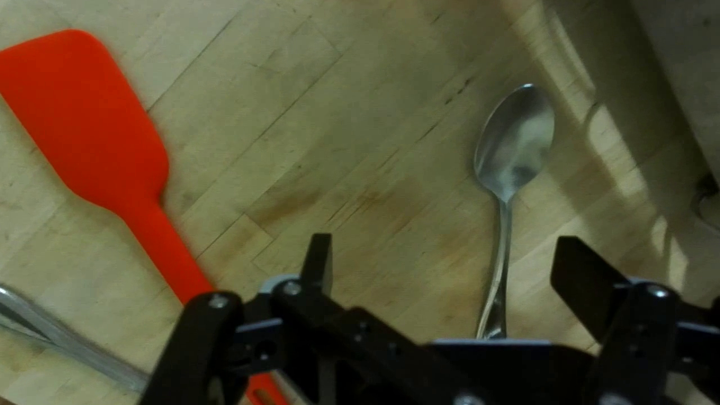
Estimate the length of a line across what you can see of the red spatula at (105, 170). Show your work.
Real size: about 5.3 cm
Edge pixels: (75, 192), (157, 135)
Apparent size = sqrt((157 - 75)^2 + (192 - 135)^2) = 100 px
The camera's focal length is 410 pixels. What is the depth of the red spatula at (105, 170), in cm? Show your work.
Depth = focal length * real size / apparent size = 410 * 5.3 / 100 = 21.7 cm
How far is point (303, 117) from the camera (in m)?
0.215
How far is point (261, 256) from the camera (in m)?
0.243
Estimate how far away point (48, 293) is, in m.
0.239
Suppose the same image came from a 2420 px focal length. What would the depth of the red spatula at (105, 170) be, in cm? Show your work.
Depth = focal length * real size / apparent size = 2420 * 5.3 / 100 = 128.3 cm
